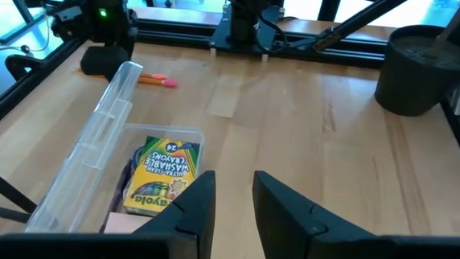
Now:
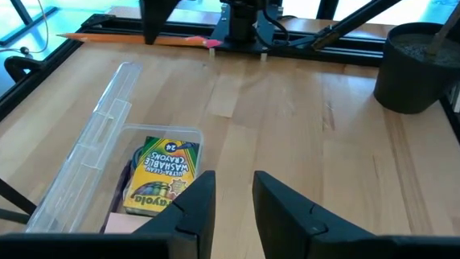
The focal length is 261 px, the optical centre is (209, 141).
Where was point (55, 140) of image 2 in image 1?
[55, 139]
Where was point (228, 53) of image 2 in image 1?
[229, 53]
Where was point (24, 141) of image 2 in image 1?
[24, 140]
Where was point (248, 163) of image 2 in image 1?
[248, 163]
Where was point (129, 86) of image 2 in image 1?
[130, 86]
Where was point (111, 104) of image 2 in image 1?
[112, 104]
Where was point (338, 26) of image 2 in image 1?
[340, 27]
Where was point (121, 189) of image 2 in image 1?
[122, 189]
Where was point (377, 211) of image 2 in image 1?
[377, 213]
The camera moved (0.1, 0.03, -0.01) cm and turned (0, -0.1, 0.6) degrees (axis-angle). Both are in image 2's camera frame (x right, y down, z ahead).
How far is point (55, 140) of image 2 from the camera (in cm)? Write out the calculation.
In image 1: (55, 139)
Lens distortion: small
With the camera's turn undone = (55, 139) rotated by (0, 0.1, -0.6) degrees = (56, 141)
Disparity in x = 56 - 55 = 1 px, too small to triangulate
Depth by eye ≈ 40.5 cm
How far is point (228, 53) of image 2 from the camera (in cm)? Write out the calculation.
In image 1: (229, 53)
Lens distortion: small
With the camera's turn undone = (229, 53) rotated by (0, 0.1, -0.6) degrees = (229, 53)
Disparity in x = 229 - 228 = 1 px, too small to triangulate
Depth by eye ≈ 54.5 cm
